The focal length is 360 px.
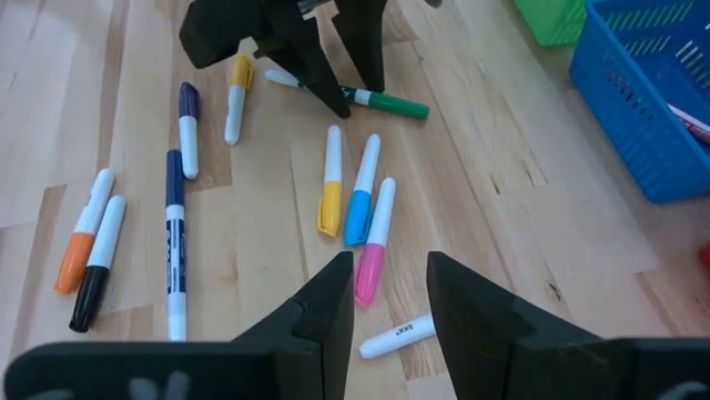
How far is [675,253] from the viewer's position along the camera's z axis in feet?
0.75

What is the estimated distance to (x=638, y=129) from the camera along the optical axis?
23.5 centimetres

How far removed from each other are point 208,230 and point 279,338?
0.657 ft

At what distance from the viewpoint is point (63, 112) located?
288 mm

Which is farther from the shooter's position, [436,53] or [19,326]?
[436,53]

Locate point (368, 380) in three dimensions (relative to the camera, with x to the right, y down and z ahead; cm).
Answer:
(0.7, 9.8, 19.8)

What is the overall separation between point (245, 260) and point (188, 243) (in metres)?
0.04

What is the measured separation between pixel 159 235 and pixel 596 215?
0.29 metres

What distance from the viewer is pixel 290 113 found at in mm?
284

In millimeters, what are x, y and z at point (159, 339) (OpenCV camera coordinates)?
(-119, 83, 216)

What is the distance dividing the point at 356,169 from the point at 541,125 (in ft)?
0.48

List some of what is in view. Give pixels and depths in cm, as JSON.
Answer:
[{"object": "pink-capped marker", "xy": [375, 255], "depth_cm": 21.9}, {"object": "orange-capped marker", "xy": [81, 236], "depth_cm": 22.7}, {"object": "purple-capped marker", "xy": [188, 122], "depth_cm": 26.7}, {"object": "yellow-capped marker", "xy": [331, 190], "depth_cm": 23.9}, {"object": "blue-capped marker", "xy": [361, 206], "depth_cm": 23.3}]

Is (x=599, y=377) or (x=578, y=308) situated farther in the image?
(x=578, y=308)

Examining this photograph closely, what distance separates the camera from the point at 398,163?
261 millimetres

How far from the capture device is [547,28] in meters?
0.30

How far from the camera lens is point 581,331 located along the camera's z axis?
0.200 feet

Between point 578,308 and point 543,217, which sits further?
point 543,217

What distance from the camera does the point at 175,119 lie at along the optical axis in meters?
0.28
